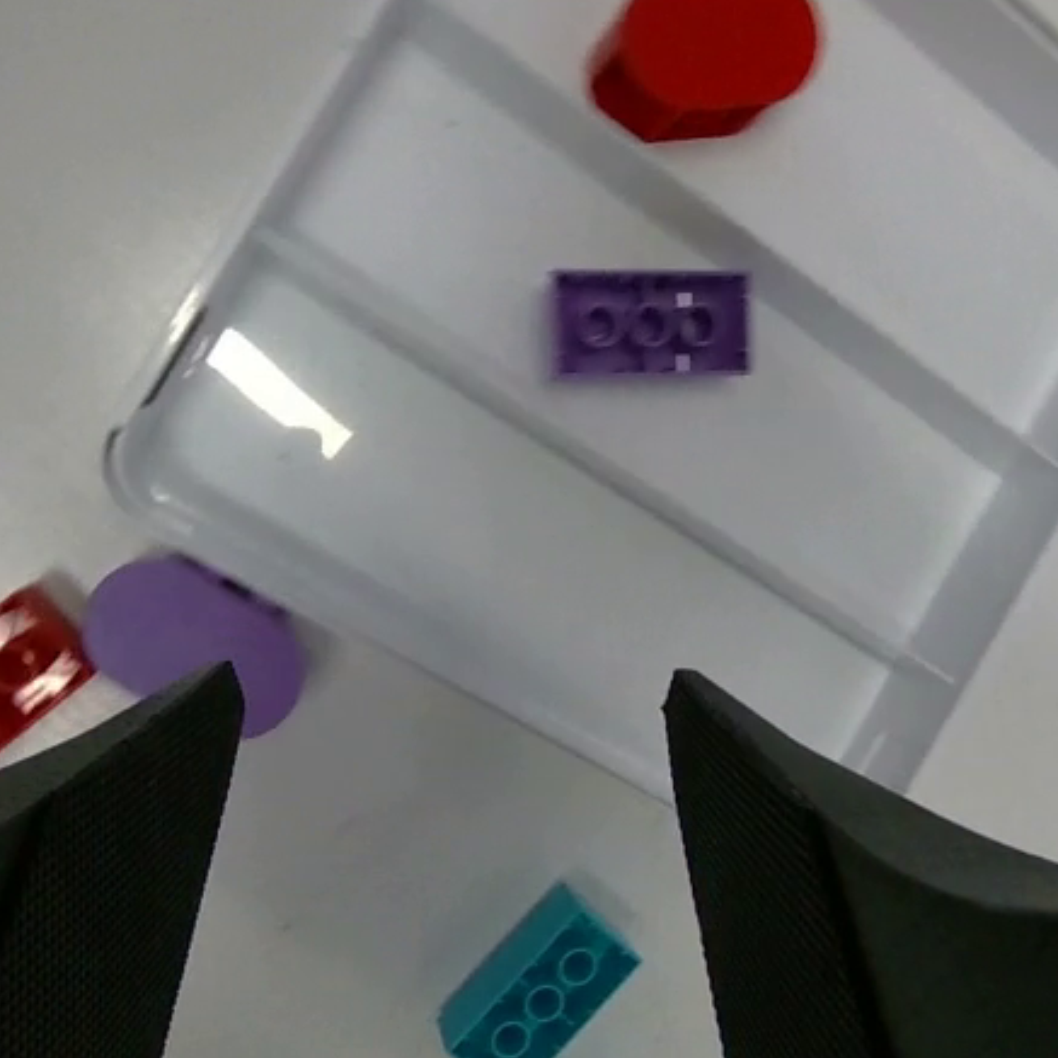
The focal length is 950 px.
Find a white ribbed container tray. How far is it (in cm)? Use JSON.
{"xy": [976, 238], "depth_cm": 32.8}
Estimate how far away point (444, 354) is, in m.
0.29
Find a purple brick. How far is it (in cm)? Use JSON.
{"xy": [621, 320], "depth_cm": 28.3}
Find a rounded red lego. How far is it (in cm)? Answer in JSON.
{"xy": [696, 56], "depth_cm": 26.9}
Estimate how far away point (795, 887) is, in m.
0.09
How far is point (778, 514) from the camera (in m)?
0.32
